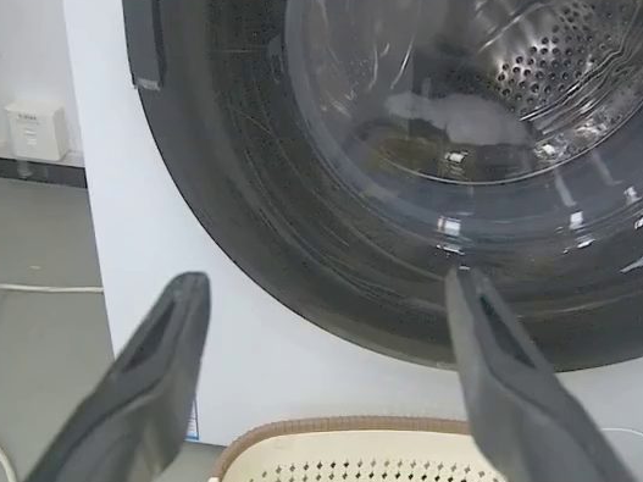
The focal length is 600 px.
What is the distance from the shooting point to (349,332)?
0.487 metres

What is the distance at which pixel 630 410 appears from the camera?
0.549 m

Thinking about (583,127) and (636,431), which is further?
(636,431)

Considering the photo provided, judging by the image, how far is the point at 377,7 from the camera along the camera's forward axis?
0.415m

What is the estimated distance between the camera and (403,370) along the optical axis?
0.554 meters

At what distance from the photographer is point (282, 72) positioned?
1.386 feet

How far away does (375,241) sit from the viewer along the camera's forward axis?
46.4 centimetres

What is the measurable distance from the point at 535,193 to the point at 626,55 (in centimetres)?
11.8

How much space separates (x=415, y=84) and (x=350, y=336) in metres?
0.205

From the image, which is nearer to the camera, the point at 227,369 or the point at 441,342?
the point at 441,342

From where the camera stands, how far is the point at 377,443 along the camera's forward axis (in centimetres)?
54.9

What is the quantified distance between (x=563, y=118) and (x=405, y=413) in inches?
12.32

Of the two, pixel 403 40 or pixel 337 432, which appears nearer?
pixel 403 40

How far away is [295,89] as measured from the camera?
434mm

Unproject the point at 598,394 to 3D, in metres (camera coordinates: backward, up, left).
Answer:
(-0.539, -0.142, -0.254)

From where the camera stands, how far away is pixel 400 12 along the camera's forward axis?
0.416 metres

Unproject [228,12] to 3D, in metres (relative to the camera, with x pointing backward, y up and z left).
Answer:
(-0.383, 0.145, 0.059)

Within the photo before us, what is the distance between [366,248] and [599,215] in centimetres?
17.9

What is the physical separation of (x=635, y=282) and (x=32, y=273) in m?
0.845

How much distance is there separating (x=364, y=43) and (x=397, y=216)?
13.7 centimetres

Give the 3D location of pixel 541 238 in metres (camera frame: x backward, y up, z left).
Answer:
(-0.465, 0.001, -0.172)
